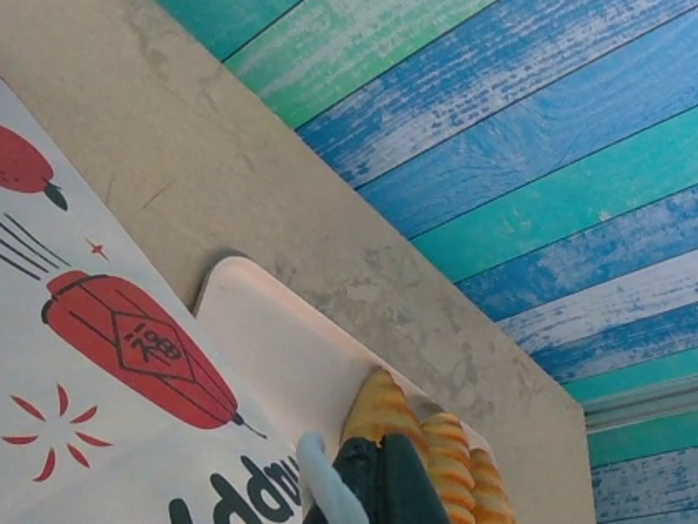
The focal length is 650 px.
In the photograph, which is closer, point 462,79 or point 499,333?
point 462,79

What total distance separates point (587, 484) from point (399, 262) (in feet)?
1.44

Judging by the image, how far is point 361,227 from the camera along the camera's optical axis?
639mm

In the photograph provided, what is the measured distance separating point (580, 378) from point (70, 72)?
77.0 centimetres

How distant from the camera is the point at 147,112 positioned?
468 millimetres

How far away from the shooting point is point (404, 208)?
0.70 meters

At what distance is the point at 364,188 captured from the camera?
68.0cm

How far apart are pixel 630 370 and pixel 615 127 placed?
0.43 metres

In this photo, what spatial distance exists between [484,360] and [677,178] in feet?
0.93

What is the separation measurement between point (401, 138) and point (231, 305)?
26.0cm

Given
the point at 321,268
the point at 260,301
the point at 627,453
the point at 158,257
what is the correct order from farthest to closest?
the point at 627,453, the point at 321,268, the point at 260,301, the point at 158,257

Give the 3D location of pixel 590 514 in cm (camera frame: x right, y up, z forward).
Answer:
(31.3, -32.7, 83.3)

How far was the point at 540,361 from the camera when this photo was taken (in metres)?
0.90

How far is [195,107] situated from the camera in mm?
510

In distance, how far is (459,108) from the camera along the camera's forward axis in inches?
23.43

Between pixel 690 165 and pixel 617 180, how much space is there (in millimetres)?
69

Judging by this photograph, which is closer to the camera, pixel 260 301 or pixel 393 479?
pixel 393 479

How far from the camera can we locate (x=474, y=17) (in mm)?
524

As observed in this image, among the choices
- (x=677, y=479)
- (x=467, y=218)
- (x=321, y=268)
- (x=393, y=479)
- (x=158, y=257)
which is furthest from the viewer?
(x=677, y=479)

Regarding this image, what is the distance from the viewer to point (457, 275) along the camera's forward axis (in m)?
0.77

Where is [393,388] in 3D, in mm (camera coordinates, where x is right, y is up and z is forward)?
(37, -103, 535)

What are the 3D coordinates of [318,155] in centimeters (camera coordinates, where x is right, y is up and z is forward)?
(-3.0, 10.7, 65.1)

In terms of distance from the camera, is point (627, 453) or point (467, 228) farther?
point (627, 453)
